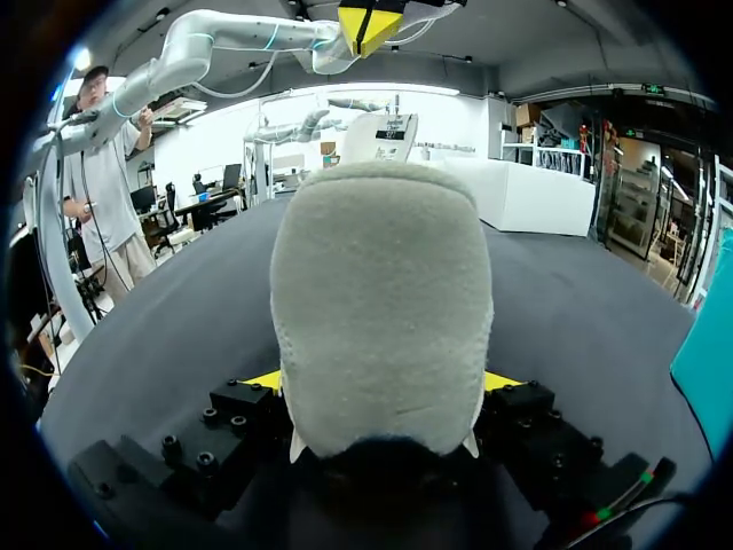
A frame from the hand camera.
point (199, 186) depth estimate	323.7 centimeters.
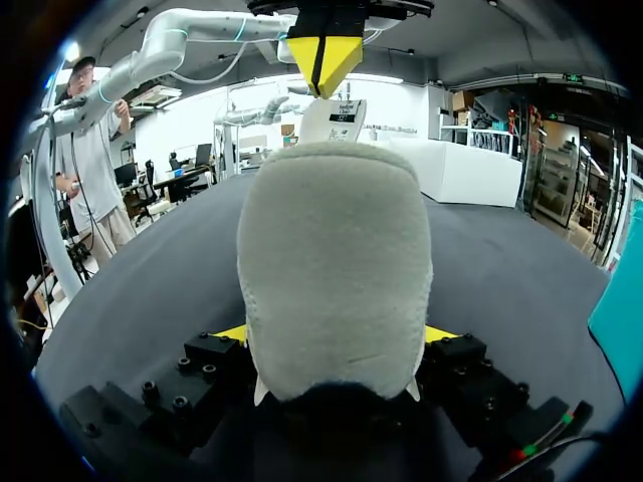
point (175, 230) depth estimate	31.0 centimeters.
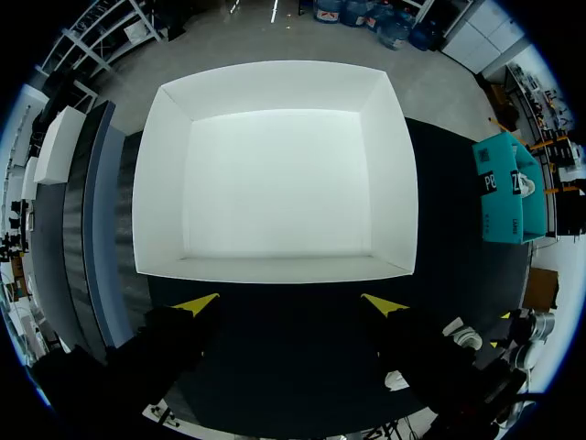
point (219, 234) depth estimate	34.6 centimeters.
